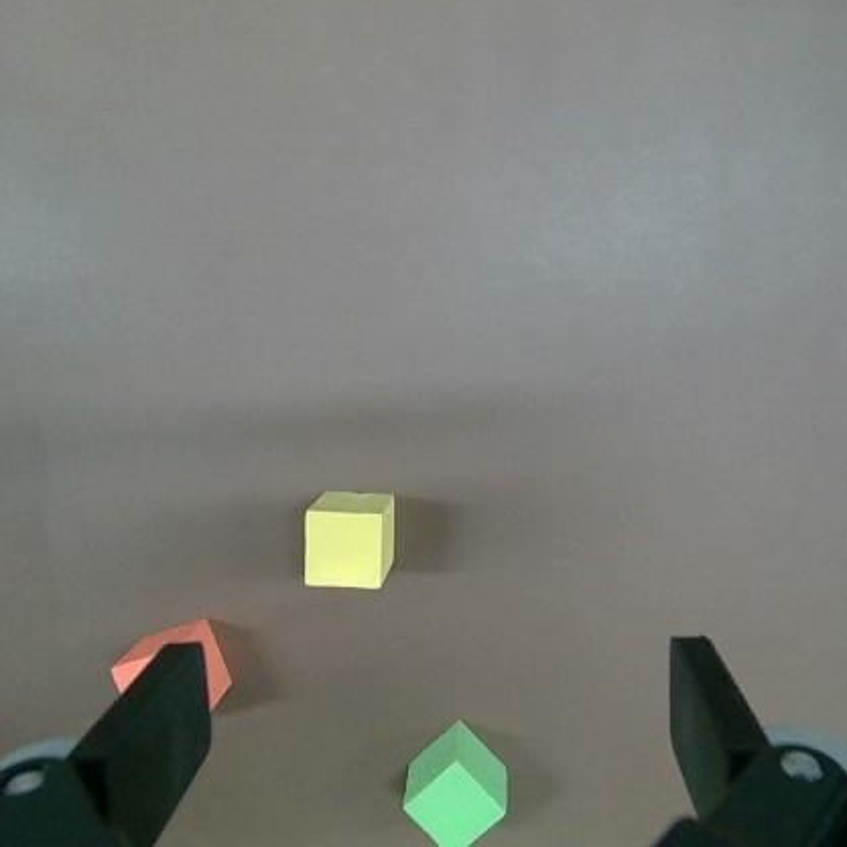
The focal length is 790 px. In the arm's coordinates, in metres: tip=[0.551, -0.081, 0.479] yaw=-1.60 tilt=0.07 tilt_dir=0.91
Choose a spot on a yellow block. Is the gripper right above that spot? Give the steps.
Yellow block: at (350, 523)
Spot straight below the gripper: (507, 391)
Gap right in the picture ≈ -0.118 m
Gap up in the picture ≈ -0.092 m
Picture right, in the arm's axes = (cos(yaw), sin(yaw)) = (cos(-1.60), sin(-1.60)) = (-0.029, -1.000)
Picture up, in the arm's axes = (-sin(yaw), cos(yaw)) = (1.000, -0.029)
Move = gap right × picture right + gap up × picture up = -0.118 × (-0.029, -1.000) + (-0.092) × (1.000, -0.029) = (-0.089, 0.121) m
New position = tip + move = (0.551, -0.081) + (-0.089, 0.121) = (0.462, 0.040) m
Distance to move = √((-0.089)² + 0.121²) = 0.150 m
Lined up (within 0.02 m)? 0.150 ≥ 0.02, so no
